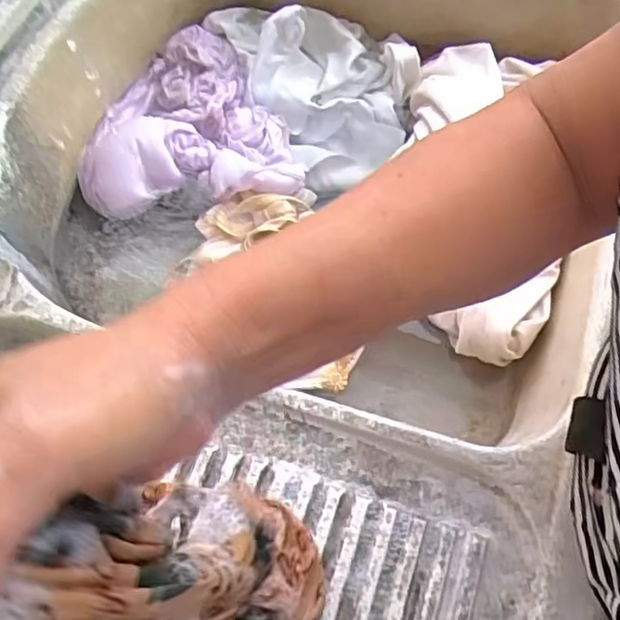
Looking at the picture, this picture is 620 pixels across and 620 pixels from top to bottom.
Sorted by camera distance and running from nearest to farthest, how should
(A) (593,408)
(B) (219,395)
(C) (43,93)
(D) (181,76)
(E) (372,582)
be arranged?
(B) (219,395) < (A) (593,408) < (E) (372,582) < (C) (43,93) < (D) (181,76)

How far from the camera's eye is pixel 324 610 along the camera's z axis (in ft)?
1.217

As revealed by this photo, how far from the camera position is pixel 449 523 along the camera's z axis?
38.3 cm

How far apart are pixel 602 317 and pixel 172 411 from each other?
34.1 cm

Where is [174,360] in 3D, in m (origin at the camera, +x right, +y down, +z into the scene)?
(-0.040, 0.015, 0.181)

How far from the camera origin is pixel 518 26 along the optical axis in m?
0.632

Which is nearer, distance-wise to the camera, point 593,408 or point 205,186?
point 593,408

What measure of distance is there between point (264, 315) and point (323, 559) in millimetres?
238

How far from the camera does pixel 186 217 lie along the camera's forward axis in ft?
1.990

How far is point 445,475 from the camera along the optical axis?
399 millimetres

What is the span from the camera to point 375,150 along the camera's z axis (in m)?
0.645

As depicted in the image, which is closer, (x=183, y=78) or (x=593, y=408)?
(x=593, y=408)

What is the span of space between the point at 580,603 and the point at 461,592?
65 millimetres

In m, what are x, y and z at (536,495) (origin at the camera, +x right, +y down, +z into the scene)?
(0.139, 0.114, 0.375)

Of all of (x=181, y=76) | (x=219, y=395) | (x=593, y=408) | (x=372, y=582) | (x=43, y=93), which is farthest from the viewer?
(x=181, y=76)

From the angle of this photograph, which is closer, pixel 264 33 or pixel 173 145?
pixel 173 145

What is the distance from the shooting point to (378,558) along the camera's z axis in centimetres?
37.9

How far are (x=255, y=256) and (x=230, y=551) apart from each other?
0.147 meters

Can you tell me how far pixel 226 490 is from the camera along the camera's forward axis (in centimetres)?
31.6

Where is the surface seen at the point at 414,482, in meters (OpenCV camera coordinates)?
(0.069, 0.113, 0.400)

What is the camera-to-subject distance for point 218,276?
20.6cm

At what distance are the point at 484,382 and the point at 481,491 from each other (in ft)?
0.586

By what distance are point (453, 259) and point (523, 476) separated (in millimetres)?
203
